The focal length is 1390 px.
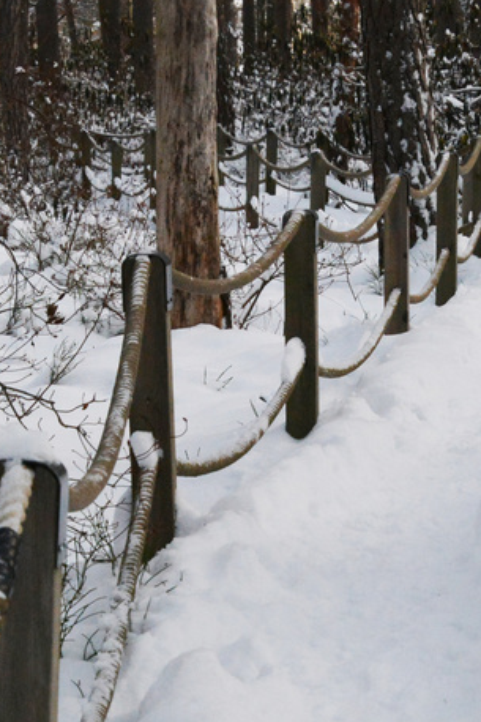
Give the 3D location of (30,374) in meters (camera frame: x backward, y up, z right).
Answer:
(-7.03, -0.07, -1.04)

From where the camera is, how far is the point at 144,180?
1694 cm

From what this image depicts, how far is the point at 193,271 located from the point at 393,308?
1.09 metres

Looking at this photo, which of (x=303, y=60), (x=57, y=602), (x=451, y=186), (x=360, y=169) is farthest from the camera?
(x=303, y=60)

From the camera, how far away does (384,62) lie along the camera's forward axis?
33.5 ft

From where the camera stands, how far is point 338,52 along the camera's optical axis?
58.6ft

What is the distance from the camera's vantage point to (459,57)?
1623 cm

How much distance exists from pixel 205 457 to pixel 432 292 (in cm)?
450

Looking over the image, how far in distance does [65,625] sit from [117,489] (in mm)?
1453

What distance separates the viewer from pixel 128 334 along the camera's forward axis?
13.4 ft

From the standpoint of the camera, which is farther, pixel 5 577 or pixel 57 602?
pixel 57 602

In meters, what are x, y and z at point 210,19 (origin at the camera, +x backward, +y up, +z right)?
(-7.57, 1.77, -0.15)

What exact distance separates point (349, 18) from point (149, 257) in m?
15.5

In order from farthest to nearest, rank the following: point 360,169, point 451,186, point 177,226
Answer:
point 360,169, point 451,186, point 177,226

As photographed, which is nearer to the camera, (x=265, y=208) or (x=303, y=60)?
(x=265, y=208)

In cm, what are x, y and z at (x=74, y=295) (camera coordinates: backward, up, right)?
(-957, 43, -111)

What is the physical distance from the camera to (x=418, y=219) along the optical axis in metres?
10.5

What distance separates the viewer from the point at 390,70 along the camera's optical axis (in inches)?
402

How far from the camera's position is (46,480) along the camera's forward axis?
7.65ft

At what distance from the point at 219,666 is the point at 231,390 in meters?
2.94

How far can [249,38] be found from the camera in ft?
95.4

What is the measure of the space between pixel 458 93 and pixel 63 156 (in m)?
4.56
